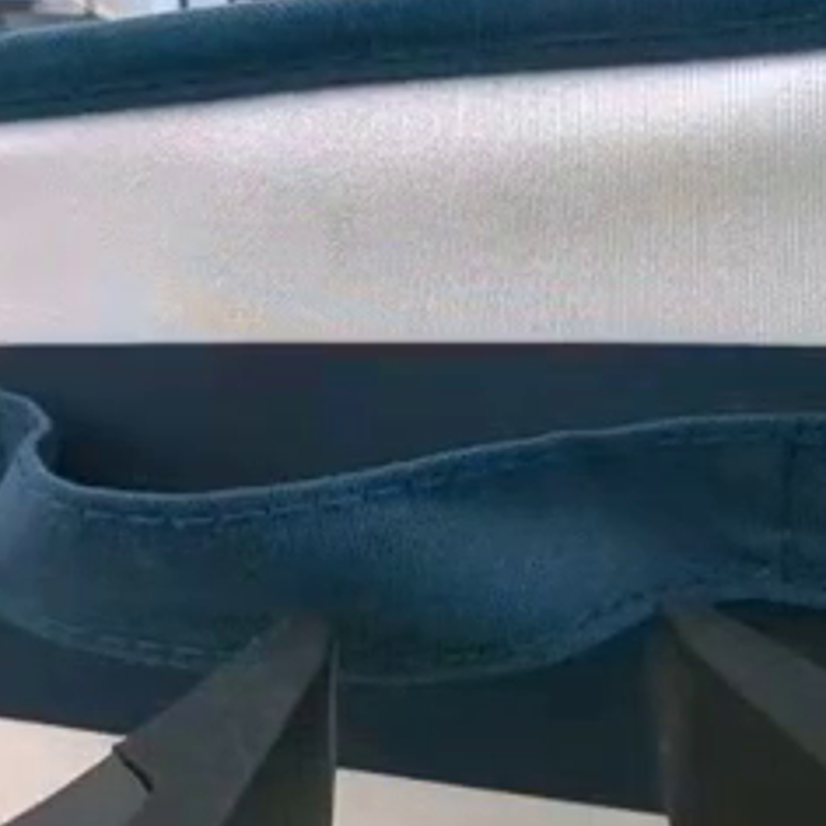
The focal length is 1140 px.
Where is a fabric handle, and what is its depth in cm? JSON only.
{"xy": [474, 558], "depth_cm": 11.6}
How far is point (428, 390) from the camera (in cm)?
12.2
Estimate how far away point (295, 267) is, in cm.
12.2
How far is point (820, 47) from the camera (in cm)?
9.9
